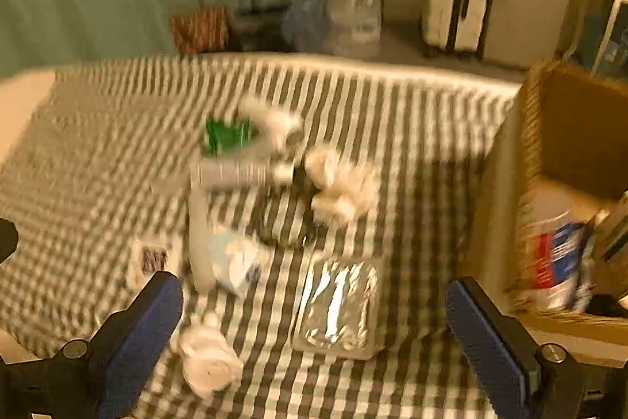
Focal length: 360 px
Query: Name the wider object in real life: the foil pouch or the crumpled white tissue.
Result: the foil pouch
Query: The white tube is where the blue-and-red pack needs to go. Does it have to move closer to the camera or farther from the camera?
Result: farther
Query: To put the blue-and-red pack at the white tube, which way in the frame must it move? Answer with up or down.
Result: up
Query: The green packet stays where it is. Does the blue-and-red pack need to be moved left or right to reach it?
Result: left
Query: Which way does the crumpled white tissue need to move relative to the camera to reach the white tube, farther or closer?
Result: farther
